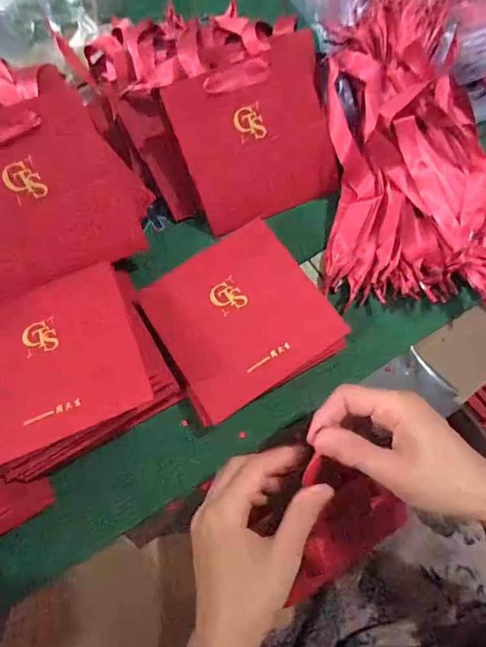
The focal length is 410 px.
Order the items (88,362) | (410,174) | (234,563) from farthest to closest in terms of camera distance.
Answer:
(410,174)
(88,362)
(234,563)

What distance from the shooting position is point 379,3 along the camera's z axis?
0.422m

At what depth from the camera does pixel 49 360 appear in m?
0.330

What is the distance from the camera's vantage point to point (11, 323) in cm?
33.9

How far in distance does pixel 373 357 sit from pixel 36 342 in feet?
0.975

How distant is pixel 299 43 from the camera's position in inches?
15.22

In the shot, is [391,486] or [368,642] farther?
[368,642]

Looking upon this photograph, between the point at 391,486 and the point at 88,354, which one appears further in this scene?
the point at 88,354

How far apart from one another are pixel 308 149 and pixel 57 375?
311 mm

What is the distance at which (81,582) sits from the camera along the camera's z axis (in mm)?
362

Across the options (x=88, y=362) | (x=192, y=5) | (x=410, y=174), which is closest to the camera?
(x=88, y=362)

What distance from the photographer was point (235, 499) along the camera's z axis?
0.919 ft

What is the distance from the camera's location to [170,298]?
37.2 cm

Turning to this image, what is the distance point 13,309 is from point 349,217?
1.025 ft

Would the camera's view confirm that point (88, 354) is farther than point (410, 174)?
No

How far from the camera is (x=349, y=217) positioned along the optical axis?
399 mm

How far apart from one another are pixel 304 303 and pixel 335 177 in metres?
0.147

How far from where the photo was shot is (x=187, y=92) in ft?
1.225

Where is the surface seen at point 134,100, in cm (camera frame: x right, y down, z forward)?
(-10.7, -21.9, 40.6)

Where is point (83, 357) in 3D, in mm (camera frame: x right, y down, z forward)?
(-131, 28, 340)

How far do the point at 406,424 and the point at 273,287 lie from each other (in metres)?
0.161

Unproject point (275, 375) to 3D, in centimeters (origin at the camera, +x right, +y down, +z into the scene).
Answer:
(2.8, 4.4, 35.3)

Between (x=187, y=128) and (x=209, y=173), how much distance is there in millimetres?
45
